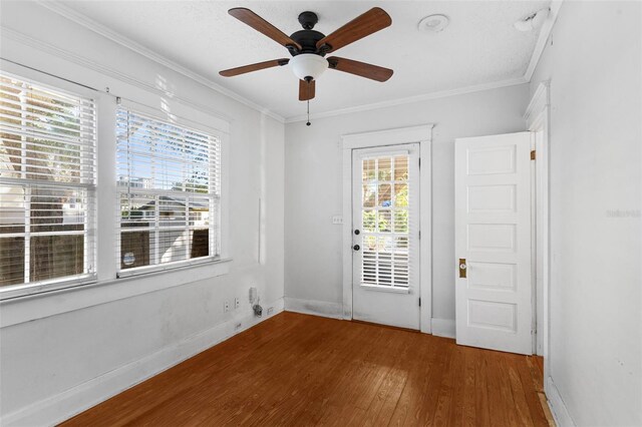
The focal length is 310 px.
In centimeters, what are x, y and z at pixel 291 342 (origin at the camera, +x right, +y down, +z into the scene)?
(-31, 137, 327)

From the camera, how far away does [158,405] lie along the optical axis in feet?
7.19

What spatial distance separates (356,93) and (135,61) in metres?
2.15

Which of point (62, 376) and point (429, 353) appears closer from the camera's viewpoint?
point (62, 376)

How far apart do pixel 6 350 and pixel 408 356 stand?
9.76 ft

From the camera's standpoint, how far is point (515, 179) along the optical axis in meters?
3.00

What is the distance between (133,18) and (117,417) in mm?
2725

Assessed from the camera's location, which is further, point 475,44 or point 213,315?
point 213,315

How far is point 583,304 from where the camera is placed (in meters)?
1.62

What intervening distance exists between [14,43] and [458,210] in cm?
369

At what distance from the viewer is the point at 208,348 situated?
3100mm

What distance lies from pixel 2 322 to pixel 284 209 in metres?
3.03

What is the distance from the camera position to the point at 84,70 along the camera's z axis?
2.17 meters

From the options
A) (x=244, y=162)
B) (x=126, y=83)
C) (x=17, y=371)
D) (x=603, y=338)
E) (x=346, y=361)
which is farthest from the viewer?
(x=244, y=162)

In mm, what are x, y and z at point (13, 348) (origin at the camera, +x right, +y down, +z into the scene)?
(-1819, 798, 1821)

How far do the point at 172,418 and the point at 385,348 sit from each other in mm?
1974

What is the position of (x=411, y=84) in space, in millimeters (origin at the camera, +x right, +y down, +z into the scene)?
(965, -1371, 3273)

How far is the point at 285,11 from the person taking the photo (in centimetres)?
207

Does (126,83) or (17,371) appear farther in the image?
(126,83)

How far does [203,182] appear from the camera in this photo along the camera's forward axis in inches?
123

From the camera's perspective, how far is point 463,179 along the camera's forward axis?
3.20 meters

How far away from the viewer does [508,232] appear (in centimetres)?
303

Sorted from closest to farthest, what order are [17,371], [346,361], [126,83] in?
1. [17,371]
2. [126,83]
3. [346,361]
